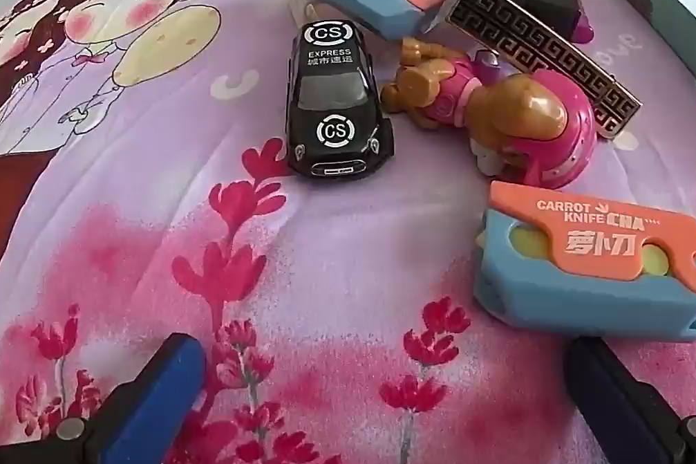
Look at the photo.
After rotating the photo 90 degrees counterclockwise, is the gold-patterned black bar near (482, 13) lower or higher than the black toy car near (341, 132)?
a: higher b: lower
a
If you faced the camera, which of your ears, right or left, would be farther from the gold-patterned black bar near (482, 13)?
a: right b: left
a
